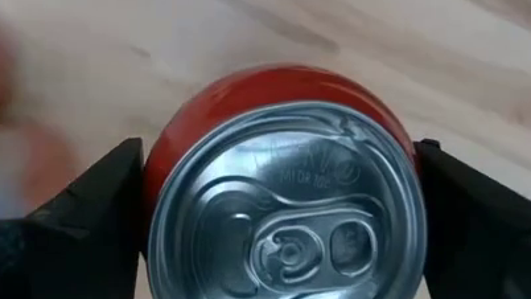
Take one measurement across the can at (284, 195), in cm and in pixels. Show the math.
True size ~ 5.2 cm
Edge pixels: (144, 195), (420, 195)
Size in pixels = 420 - 144 = 276 px
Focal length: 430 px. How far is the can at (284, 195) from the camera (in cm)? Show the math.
Distance = focal length * true size / size in pixels = 430 * 5.2 / 276 = 8.1 cm
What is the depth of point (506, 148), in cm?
21.7
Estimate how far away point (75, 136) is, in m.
0.222
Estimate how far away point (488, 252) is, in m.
0.068
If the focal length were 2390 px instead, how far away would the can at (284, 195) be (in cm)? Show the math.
Distance = focal length * true size / size in pixels = 2390 * 5.2 / 276 = 45.0 cm
